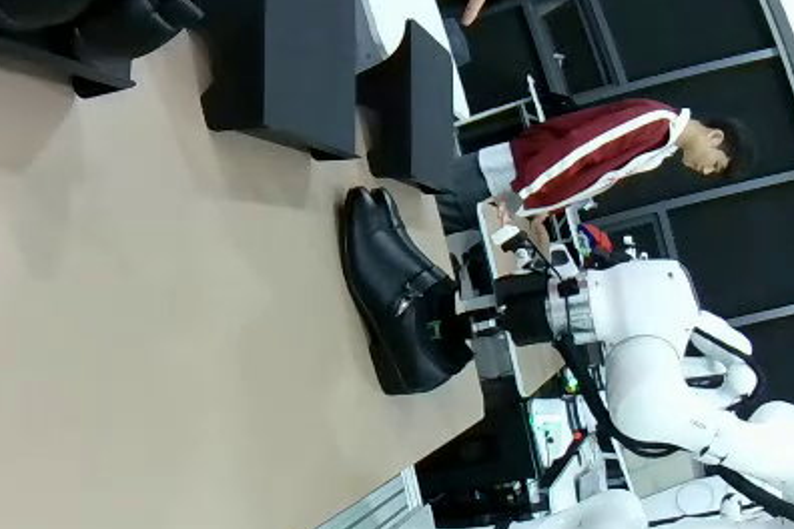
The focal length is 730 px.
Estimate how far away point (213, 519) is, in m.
0.567
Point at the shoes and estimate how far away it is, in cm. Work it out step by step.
Position in the image: (402, 289)
Edge pixels: (368, 189), (436, 388)
Size in pixels = √((436 - 368)² + (388 - 189)²) = 210 px
Real size ≈ 26.7 cm
Depth = focal length × real size / size in pixels = 730 × 26.7 / 210 = 92.8 cm
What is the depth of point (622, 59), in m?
4.073
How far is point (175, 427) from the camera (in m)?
0.553
